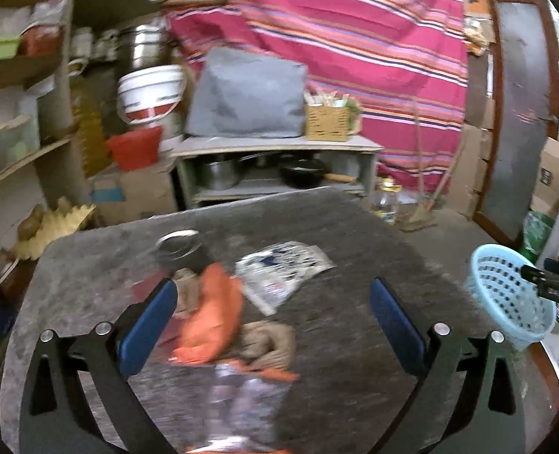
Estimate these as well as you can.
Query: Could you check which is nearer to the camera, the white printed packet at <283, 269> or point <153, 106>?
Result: the white printed packet at <283, 269>
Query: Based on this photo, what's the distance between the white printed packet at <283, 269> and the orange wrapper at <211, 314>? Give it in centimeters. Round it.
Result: about 12 centimeters
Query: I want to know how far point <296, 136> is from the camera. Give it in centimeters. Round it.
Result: about 84 centimeters
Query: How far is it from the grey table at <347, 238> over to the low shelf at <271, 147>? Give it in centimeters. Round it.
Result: about 47 centimeters
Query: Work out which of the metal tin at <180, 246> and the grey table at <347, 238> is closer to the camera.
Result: the metal tin
